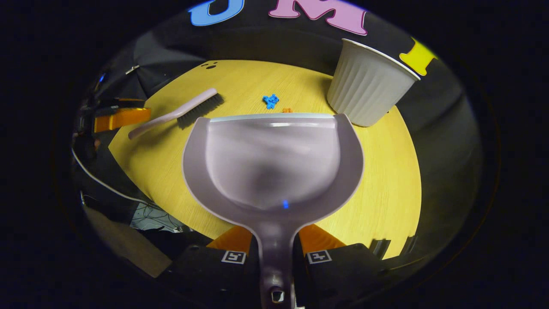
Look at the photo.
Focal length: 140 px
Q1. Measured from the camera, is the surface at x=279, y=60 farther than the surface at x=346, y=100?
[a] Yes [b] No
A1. [a] Yes

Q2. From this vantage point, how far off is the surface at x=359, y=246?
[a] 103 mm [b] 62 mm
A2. [b] 62 mm

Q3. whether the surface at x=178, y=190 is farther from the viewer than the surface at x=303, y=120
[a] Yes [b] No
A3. [a] Yes

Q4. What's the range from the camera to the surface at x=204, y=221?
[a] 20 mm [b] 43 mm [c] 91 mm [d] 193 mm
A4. [d] 193 mm

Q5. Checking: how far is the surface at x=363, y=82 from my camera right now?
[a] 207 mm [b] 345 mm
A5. [a] 207 mm

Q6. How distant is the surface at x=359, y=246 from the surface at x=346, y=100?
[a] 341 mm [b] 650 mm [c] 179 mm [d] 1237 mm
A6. [a] 341 mm

